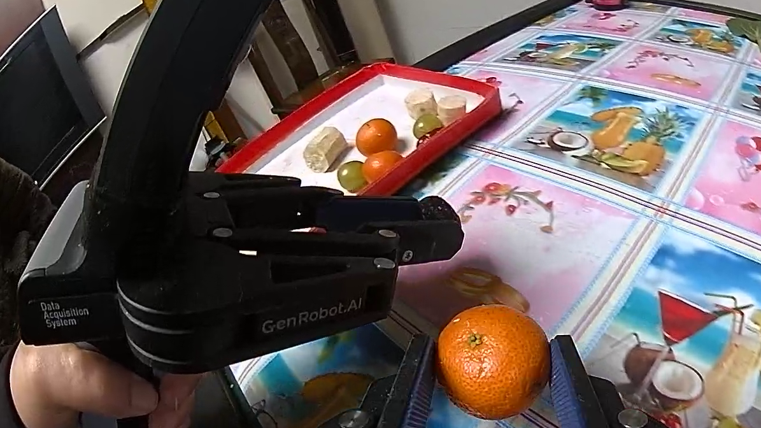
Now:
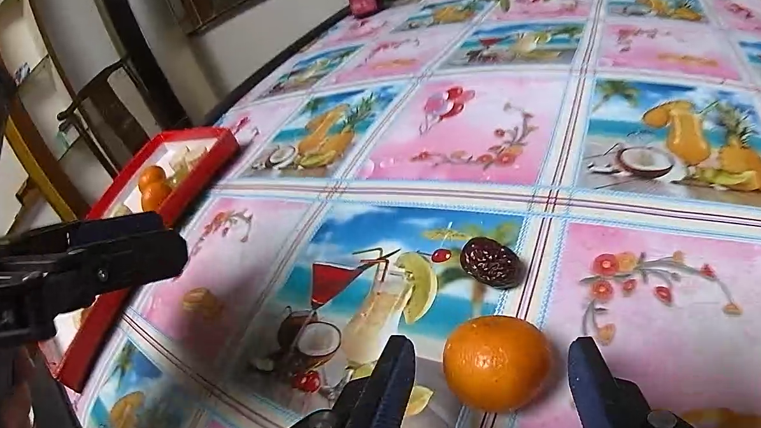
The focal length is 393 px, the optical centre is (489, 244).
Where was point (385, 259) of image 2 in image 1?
[740, 311]
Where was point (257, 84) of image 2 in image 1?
[492, 44]
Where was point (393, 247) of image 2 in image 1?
[745, 300]
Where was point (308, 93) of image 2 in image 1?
[577, 77]
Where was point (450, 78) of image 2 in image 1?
[749, 124]
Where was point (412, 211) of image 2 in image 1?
[756, 266]
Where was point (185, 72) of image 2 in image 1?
[361, 8]
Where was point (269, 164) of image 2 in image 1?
[555, 145]
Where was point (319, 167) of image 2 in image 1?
[631, 174]
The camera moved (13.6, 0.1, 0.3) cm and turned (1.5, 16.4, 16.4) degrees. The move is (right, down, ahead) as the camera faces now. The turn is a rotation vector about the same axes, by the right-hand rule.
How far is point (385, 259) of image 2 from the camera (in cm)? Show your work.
Match in image 1: (740, 311)
Lens distortion: too large to triangulate
Depth by eye ≈ 19.9 cm
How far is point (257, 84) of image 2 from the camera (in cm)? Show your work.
Match in image 1: (492, 44)
Lens distortion: too large to triangulate
Depth by eye ≈ 49.5 cm
